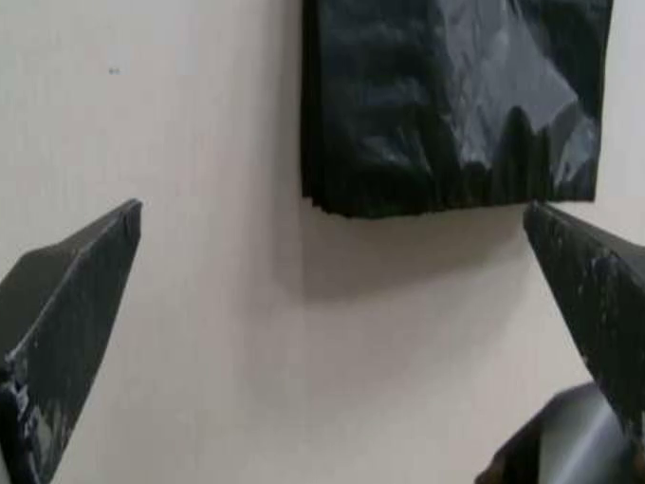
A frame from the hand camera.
**Report the depth value at the black pack near (460, 34).
A: 35.2 cm B: 7.5 cm C: 76.1 cm D: 16.2 cm**
A

**Range to the spot at (40, 102)?
A: 32.0 cm B: 57.4 cm**
A

**From the spot at (20, 103), how far is the black pack near (460, 34)?
A: 55.5 cm B: 19.7 cm C: 33.0 cm**
C

**distance from camera to the spot at (484, 184)?
A: 36.9 cm B: 20.1 cm C: 11.0 cm**
A

**how much further is the spot at (427, 372) than the spot at (20, 103) from the cam
A: 76.9 cm B: 29.1 cm C: 47.3 cm D: 17.9 cm**
D

**depth from camera for the spot at (152, 48)
A: 33.6 cm B: 94.8 cm C: 20.0 cm D: 56.5 cm**
A

**What's the camera depth reading for the spot at (19, 148)?
A: 32.1 cm B: 15.3 cm**
A

**What's the range from the camera to the spot at (359, 156)?
A: 33.9 cm B: 16.4 cm**
A

